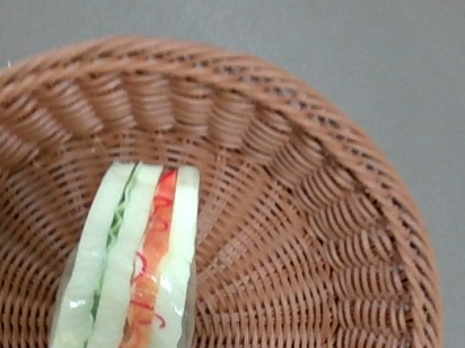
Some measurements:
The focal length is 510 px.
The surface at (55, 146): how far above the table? approximately 1.6 cm
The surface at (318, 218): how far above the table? approximately 1.8 cm
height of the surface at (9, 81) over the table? approximately 5.5 cm
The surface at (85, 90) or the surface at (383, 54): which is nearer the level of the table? the surface at (383, 54)
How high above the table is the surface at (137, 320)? approximately 9.6 cm
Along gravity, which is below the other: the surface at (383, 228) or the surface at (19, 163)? the surface at (19, 163)
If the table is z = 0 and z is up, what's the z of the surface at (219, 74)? approximately 5.7 cm
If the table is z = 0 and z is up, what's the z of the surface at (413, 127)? approximately 0.0 cm
